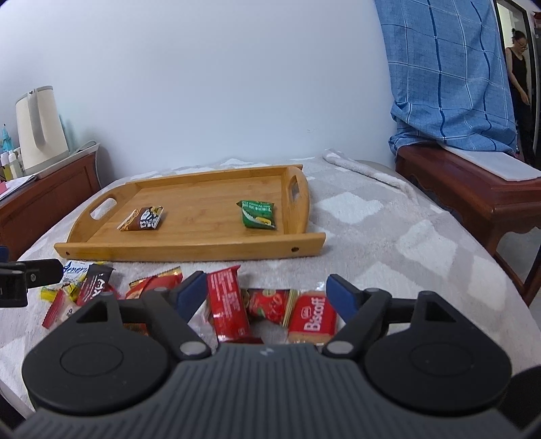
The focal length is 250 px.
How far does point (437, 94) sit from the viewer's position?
51.4 cm

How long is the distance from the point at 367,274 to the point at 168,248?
21.1 cm

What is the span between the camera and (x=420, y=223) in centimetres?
29.5

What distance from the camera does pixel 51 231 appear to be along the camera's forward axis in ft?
1.36

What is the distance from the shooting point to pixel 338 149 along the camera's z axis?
70.6 cm

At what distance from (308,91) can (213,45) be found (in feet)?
0.98

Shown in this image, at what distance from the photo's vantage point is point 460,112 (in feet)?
1.60

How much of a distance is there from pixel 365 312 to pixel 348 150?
2.300ft

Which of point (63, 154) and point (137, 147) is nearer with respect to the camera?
point (63, 154)

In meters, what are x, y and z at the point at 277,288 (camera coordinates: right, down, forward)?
(0.009, 0.070, 0.231)

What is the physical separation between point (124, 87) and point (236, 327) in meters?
0.80

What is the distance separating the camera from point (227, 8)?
0.52 m

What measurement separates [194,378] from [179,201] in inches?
15.36

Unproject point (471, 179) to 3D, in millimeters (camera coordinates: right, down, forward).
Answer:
(396, -69, 367)

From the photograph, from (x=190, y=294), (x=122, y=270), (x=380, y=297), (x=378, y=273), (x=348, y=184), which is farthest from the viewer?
(x=348, y=184)

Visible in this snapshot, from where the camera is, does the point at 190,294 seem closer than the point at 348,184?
Yes

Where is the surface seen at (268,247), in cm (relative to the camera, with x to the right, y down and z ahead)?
(0.2, 3.3, 25.5)

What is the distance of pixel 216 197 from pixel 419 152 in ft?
1.62

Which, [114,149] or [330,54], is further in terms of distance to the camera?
[114,149]

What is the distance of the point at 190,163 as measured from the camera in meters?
0.75

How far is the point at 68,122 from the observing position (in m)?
0.68

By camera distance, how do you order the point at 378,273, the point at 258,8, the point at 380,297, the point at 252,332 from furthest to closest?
the point at 258,8, the point at 378,273, the point at 252,332, the point at 380,297

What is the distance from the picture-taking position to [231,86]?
25.05 inches
